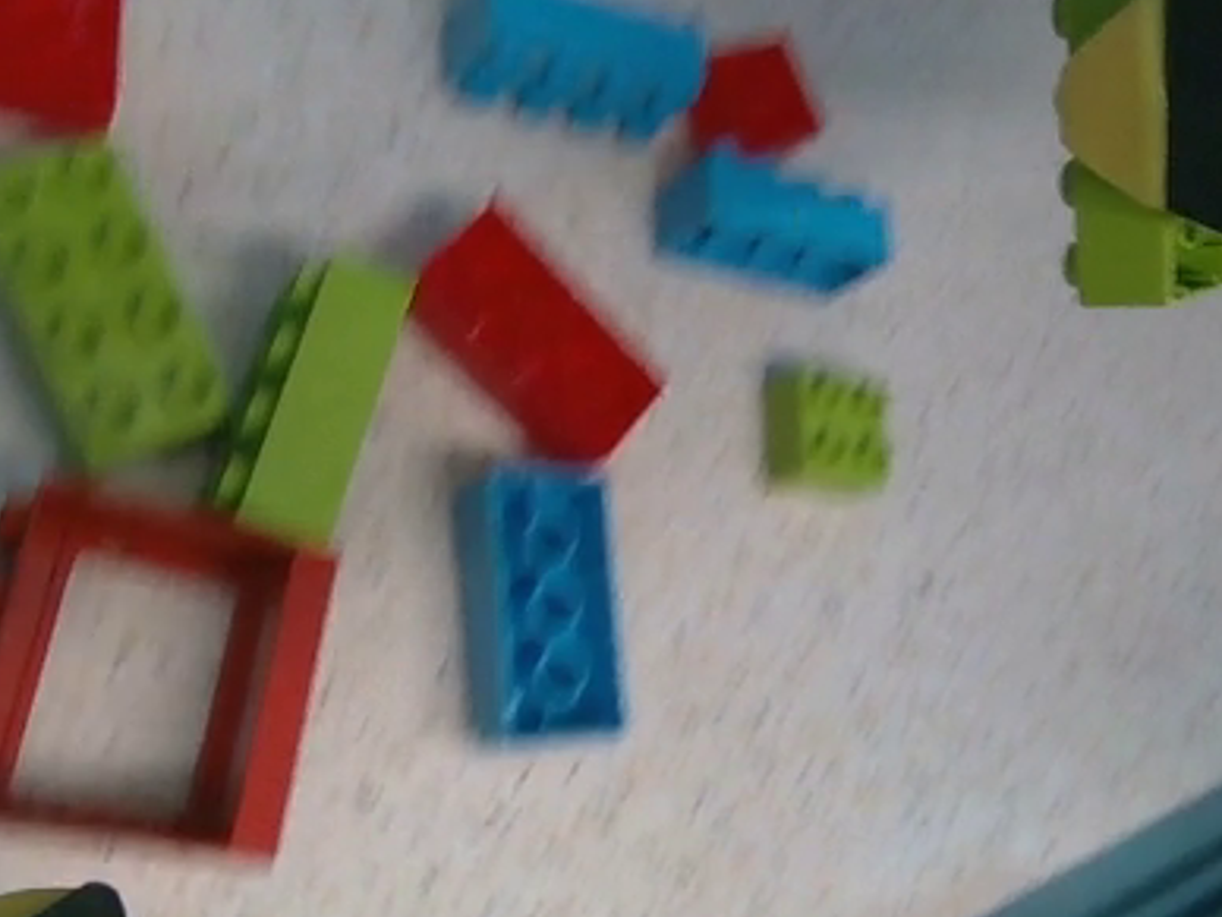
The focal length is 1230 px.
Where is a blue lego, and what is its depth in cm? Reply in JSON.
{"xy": [533, 45], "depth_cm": 30.6}
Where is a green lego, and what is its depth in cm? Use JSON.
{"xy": [74, 256], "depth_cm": 24.5}
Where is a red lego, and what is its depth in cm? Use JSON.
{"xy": [281, 587], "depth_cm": 24.8}
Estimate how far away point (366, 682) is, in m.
0.283
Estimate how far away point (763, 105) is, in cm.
35.8
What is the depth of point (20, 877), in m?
0.238
